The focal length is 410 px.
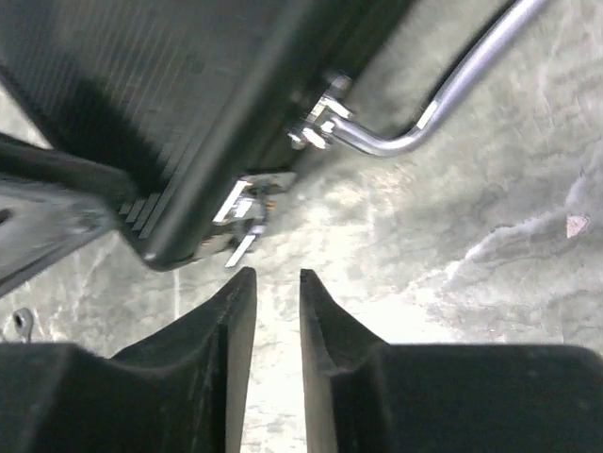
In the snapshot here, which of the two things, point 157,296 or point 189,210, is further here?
point 157,296

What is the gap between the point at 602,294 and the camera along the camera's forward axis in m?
0.154

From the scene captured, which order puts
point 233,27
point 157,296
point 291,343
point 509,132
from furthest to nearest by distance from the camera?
point 157,296 > point 291,343 > point 509,132 > point 233,27

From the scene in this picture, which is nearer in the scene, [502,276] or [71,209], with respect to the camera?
[71,209]

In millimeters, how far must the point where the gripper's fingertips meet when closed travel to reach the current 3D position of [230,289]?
33

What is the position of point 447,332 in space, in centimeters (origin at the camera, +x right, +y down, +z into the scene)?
(6.5, 4.7, 18.4)

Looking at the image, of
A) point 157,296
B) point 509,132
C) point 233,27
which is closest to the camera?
point 233,27

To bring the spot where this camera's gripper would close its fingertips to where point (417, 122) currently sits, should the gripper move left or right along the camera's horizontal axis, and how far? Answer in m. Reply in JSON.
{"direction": "right", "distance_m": 0.056}

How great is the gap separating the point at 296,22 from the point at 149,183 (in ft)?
0.283

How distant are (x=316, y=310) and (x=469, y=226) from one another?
10.0 centimetres

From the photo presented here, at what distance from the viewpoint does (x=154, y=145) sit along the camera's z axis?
16.2cm

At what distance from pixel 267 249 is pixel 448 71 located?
0.403ft

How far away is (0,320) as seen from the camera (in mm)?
390

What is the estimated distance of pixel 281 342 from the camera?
23.0 cm

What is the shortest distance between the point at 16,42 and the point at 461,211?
0.729 ft

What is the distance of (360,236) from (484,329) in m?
0.067

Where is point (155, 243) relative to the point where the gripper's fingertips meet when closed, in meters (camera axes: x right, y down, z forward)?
(-0.052, -0.011, 0.022)

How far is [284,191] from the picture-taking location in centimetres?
19.5

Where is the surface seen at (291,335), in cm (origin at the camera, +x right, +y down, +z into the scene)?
(-0.6, 6.0, 22.6)

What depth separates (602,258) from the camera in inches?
5.99

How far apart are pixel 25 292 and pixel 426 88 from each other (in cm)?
37.2

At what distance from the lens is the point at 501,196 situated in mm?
164

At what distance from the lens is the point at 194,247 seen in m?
0.180

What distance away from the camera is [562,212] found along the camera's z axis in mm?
155

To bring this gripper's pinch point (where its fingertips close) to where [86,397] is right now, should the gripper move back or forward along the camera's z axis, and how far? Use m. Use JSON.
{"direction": "back", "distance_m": 0.108}

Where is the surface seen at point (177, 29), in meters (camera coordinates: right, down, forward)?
(-0.045, -0.071, 0.146)
